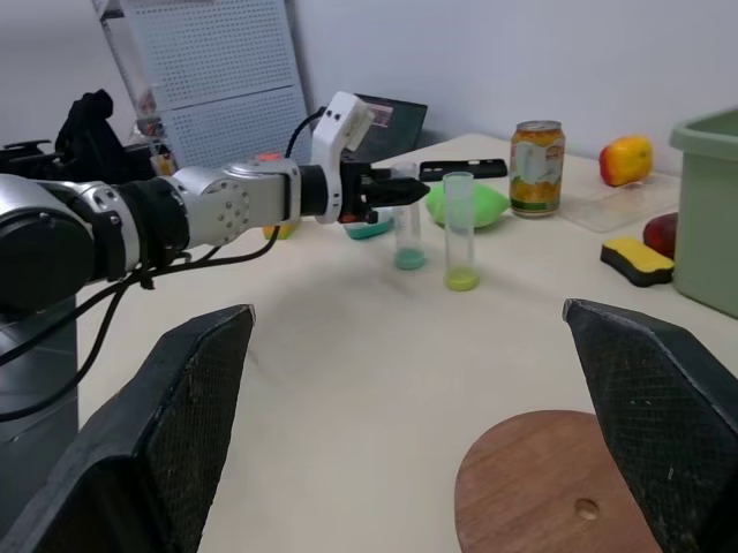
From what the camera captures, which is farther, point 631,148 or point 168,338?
point 631,148

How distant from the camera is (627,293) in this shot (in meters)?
0.43

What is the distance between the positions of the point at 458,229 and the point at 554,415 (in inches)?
7.68

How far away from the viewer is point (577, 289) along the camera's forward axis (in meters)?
0.44

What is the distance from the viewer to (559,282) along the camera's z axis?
1.503 ft

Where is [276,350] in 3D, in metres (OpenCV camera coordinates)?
(-0.080, 0.068, 0.418)

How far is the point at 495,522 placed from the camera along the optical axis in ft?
0.81

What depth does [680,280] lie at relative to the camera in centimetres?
40.9

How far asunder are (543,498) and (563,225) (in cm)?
39.4

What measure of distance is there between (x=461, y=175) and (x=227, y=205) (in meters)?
0.21

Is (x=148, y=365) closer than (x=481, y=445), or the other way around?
(x=148, y=365)

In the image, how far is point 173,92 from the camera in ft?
4.29

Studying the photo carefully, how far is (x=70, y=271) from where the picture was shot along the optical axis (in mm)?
266

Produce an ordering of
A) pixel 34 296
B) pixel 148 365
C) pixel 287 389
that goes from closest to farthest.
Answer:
pixel 148 365, pixel 34 296, pixel 287 389

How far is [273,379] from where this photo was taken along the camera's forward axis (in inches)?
15.11

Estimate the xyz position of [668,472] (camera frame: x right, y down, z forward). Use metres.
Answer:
(0.046, 0.030, 0.068)

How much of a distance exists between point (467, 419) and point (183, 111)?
1.32 meters

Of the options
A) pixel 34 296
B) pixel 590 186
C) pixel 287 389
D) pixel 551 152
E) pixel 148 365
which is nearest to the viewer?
pixel 148 365

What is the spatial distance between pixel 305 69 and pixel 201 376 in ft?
5.12

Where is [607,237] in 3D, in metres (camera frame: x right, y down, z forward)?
(0.284, -0.046, 0.526)

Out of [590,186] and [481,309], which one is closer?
[481,309]

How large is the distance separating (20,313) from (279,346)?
8.28 inches

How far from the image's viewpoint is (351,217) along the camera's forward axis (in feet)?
1.45
